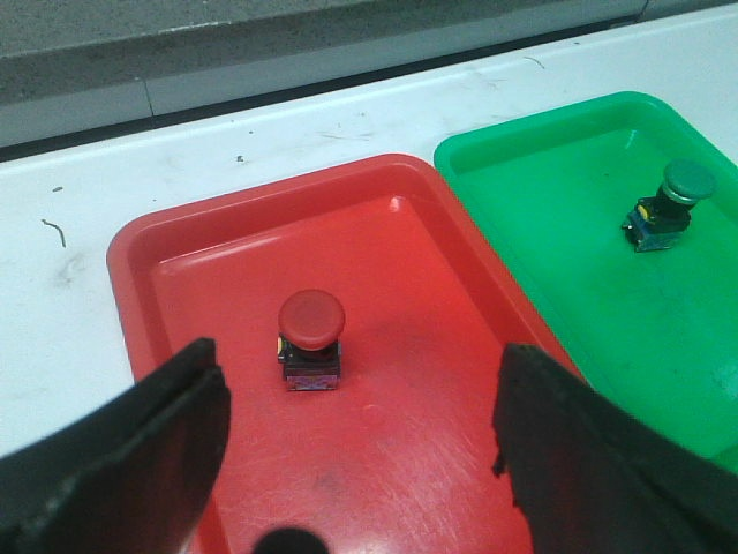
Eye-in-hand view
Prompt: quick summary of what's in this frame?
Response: A wrist-camera view of a red tray and a green tray on a white surface, each holding a push button of its own color, with dark gripper fingers at the bottom.

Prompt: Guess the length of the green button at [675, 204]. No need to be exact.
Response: About 0.08 metres.

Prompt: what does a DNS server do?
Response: It translates domain names into IP addresses.

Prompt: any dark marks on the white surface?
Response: Yes, a few

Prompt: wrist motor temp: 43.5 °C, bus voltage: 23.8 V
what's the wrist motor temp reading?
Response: The wrist motor temperature is 43.5 °C.

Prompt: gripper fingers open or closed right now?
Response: Open

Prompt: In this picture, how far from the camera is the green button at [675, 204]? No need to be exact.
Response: Around 0.43 metres.

